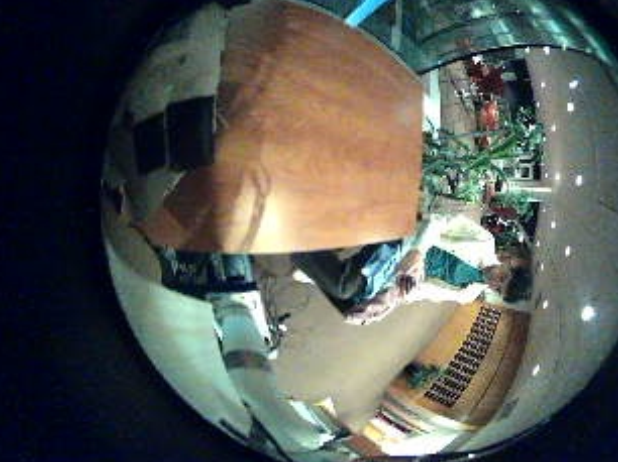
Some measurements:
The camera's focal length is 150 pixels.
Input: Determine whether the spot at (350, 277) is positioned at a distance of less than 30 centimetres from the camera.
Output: No.
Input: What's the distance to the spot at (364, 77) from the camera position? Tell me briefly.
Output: About 24.5 centimetres from the camera.
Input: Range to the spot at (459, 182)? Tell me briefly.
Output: Estimated at 62.9 centimetres.
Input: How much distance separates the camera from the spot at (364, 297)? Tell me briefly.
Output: 62.0 centimetres or so.
